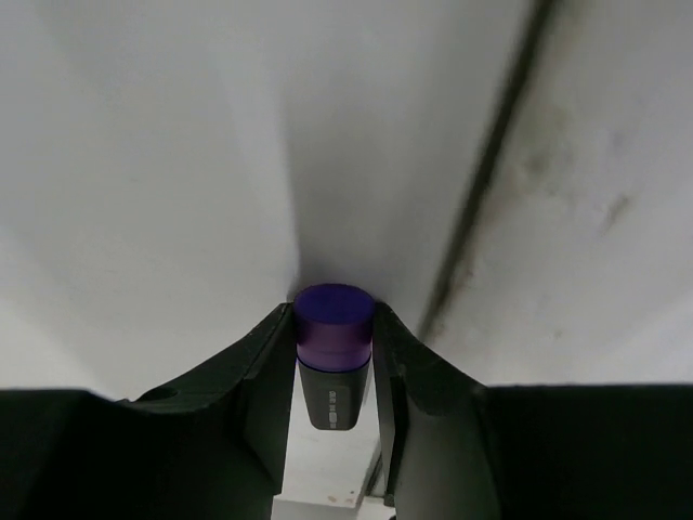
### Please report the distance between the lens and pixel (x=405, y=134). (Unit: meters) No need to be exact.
The depth is 0.09 m.

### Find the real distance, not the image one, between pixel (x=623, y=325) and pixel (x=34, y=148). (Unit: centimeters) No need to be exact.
approx 18 cm

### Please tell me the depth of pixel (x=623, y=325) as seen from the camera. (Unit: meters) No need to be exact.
0.14 m or so.

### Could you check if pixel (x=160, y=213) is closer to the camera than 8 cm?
no

